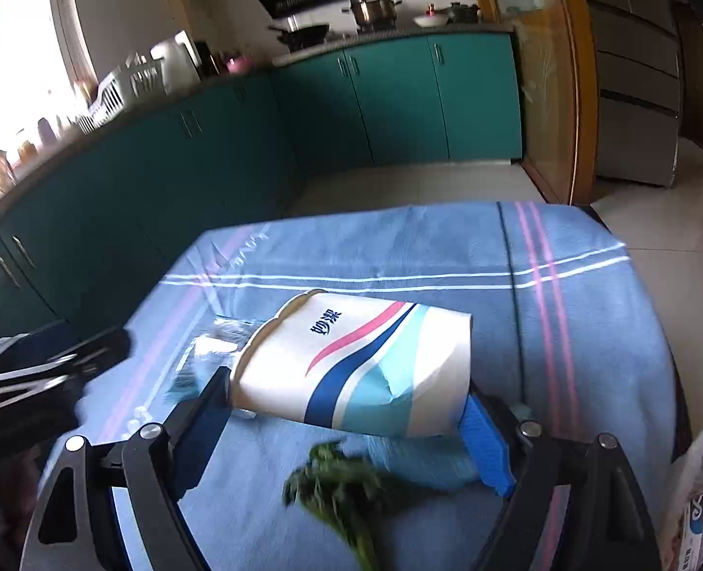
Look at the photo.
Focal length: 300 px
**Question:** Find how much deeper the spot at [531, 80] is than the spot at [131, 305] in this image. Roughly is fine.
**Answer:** Around 28cm

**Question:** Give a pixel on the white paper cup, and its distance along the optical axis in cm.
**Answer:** [361, 363], 10cm

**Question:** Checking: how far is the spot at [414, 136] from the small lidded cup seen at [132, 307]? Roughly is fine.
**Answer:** There isn't a small lidded cup in this view.

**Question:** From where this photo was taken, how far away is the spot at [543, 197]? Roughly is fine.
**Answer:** Around 114cm

